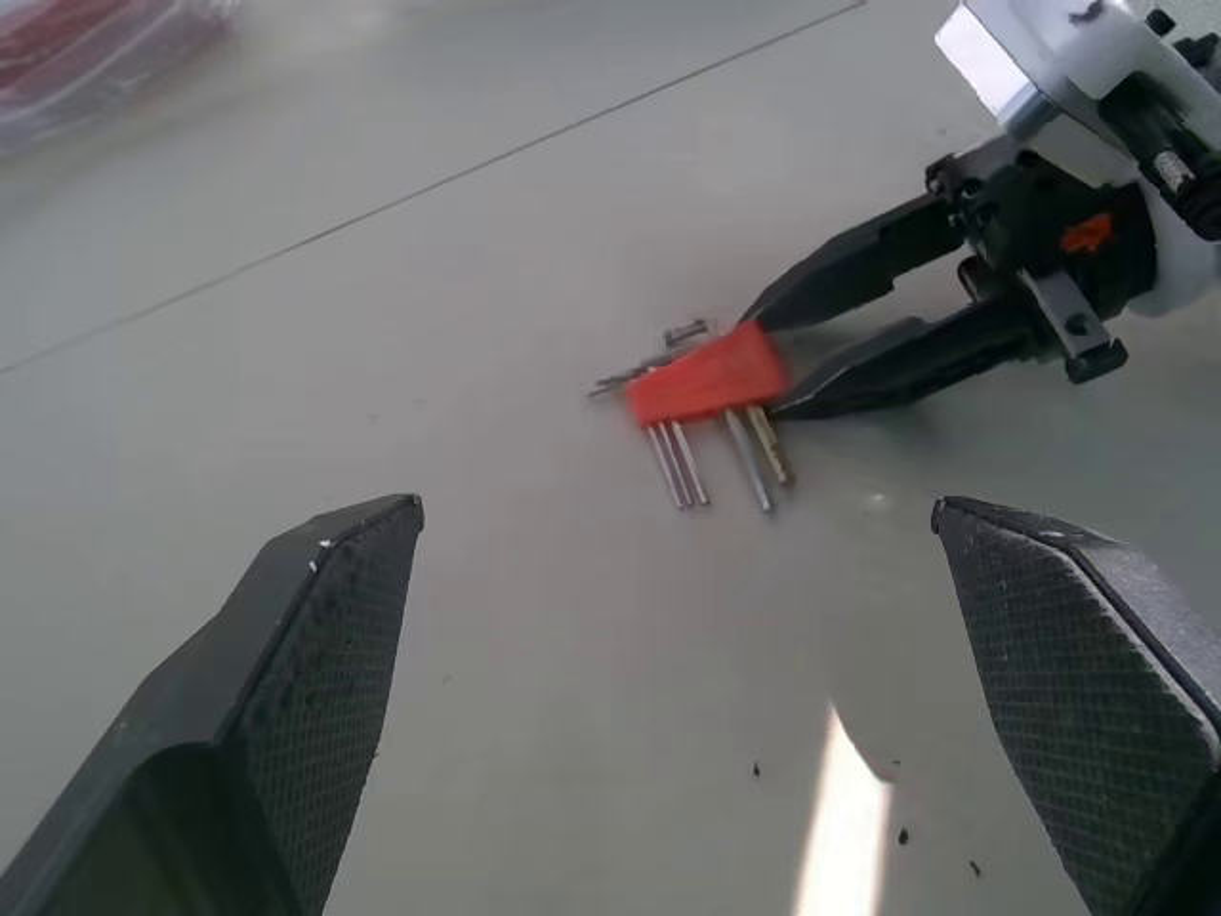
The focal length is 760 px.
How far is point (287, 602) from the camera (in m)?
0.067
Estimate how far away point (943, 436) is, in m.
0.224
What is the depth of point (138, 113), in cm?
37.1
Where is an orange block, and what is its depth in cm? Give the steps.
Position in the image: (735, 371)
Endpoints: (637, 421), (775, 352)
Size in pixels = sqrt((775 - 637)**2 + (421 - 352)**2) = 154 px
Physical size ~ 4.9 cm
Depth = focal length * physical size / size in pixels = 760 * 4.9 / 154 = 24.2 cm
